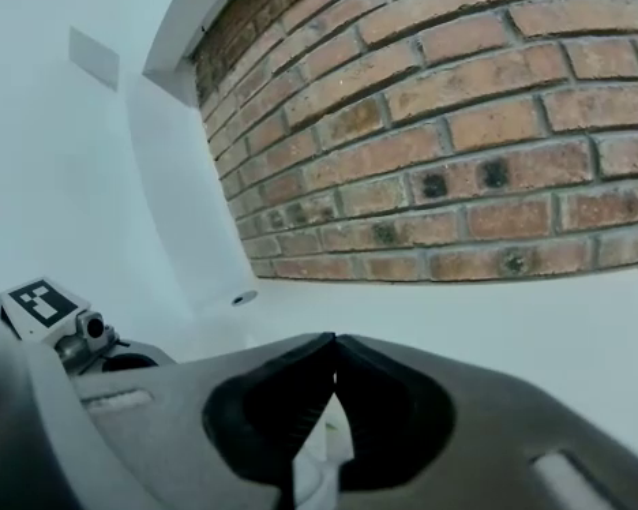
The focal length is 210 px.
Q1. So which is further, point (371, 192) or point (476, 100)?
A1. Point (371, 192).

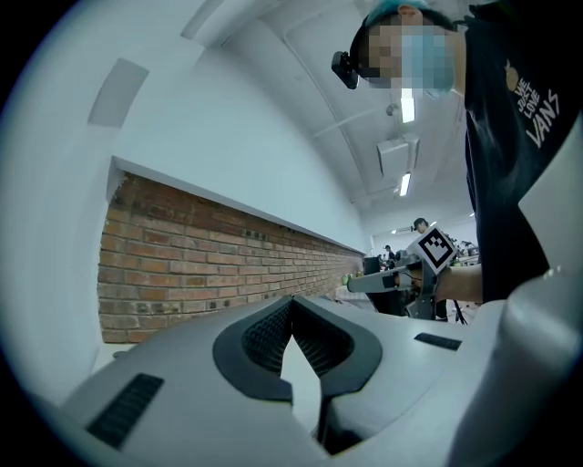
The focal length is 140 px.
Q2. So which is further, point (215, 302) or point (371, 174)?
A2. Point (371, 174).

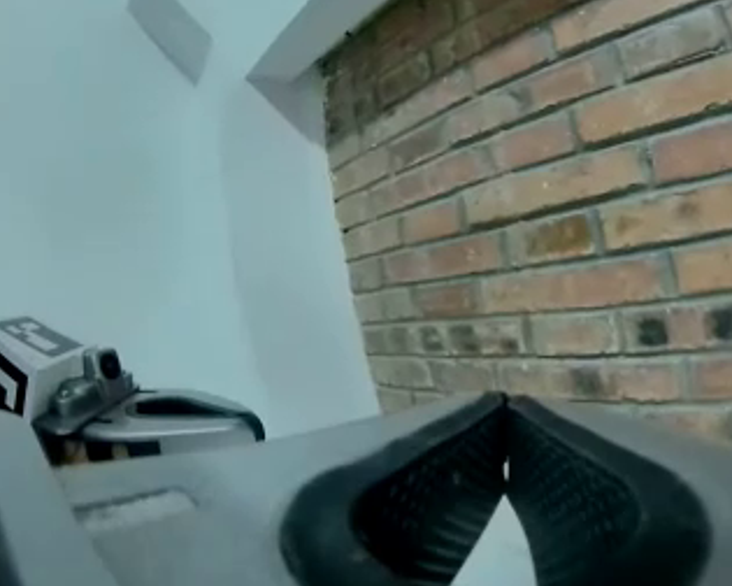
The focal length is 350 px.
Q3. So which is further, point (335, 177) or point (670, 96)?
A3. Point (335, 177).

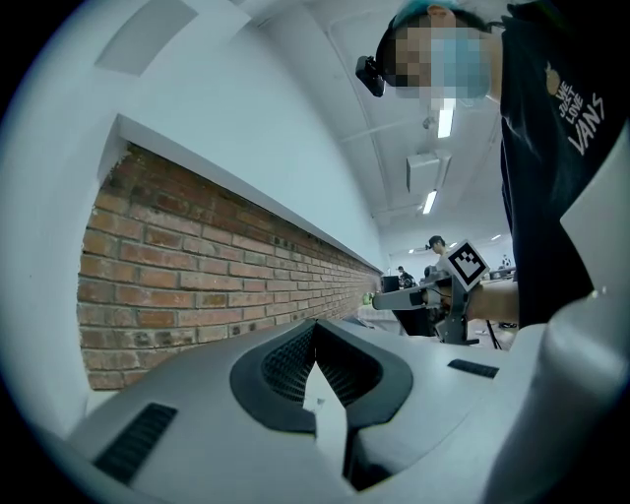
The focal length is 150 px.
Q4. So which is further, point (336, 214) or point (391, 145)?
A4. Point (391, 145).

